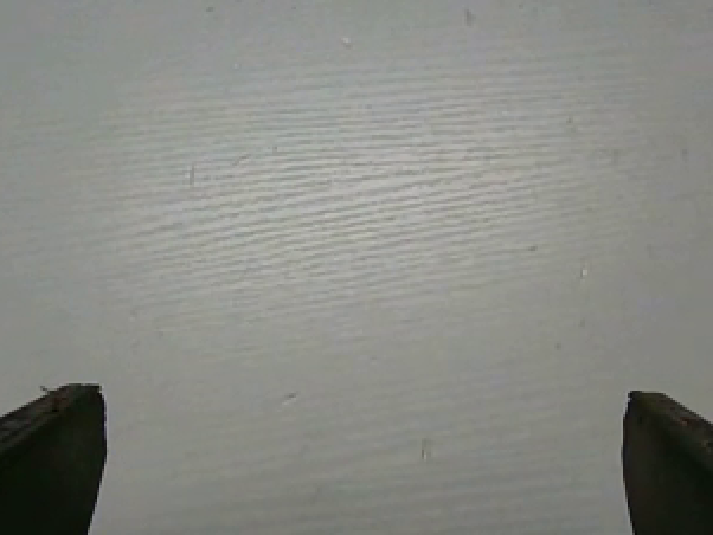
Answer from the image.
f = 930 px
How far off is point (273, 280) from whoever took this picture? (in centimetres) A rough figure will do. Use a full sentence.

From where the picture was taken, point (273, 280) is about 32 cm away.

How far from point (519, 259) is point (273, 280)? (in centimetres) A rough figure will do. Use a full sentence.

The vector from point (273, 280) to point (519, 259) has a length of 8 cm.

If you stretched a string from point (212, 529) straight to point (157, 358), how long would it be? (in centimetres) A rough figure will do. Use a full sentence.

From point (212, 529) to point (157, 358) it is 6 cm.

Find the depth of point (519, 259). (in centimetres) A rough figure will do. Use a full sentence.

Along the camera's viewing axis, point (519, 259) is 32 cm out.

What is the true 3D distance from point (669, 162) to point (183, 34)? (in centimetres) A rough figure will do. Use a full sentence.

Measured point to point, point (669, 162) and point (183, 34) are 18 cm apart.

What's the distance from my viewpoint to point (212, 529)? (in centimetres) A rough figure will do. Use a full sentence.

The z-distance from the camera to point (212, 529) is 31 cm.

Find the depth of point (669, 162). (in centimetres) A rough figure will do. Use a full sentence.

The distance from the camera to point (669, 162) is 33 cm.

